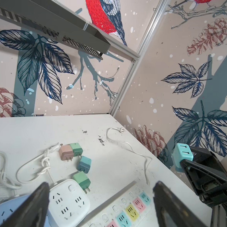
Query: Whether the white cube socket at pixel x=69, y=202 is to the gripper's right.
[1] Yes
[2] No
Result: 2
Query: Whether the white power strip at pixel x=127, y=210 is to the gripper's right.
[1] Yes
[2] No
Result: 1
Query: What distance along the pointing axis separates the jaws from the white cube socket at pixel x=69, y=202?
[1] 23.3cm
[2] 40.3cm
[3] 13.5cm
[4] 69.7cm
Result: 3
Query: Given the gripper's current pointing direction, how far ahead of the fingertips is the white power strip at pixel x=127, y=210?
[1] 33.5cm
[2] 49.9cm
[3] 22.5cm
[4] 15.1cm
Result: 4
